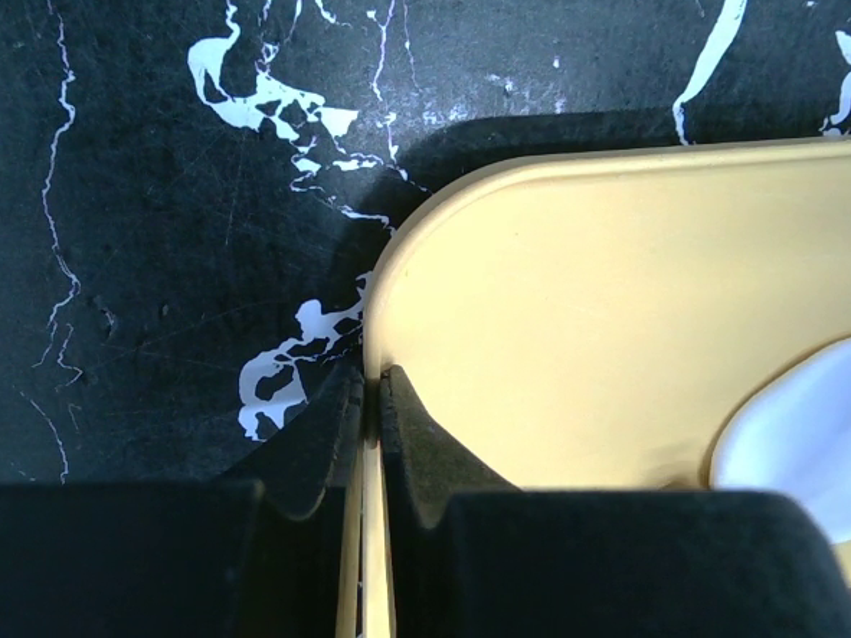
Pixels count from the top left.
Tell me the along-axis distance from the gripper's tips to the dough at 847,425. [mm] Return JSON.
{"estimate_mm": 11}
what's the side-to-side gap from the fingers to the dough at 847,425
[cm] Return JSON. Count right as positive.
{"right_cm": 14.8}
